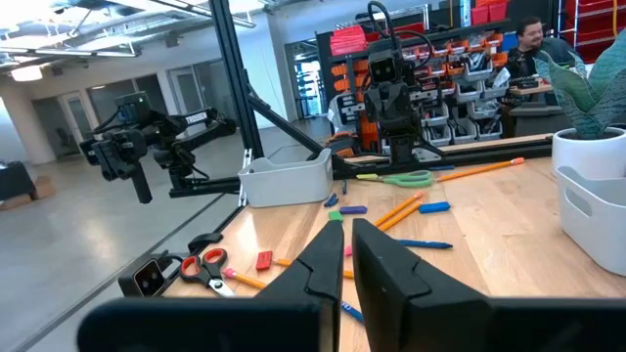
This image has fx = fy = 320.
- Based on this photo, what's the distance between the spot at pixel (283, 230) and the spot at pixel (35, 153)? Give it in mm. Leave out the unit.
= 6223
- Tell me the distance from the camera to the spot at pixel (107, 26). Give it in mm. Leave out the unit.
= 4563
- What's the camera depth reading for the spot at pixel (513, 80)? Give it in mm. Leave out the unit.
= 2110
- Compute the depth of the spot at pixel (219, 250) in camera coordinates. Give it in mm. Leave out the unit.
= 517
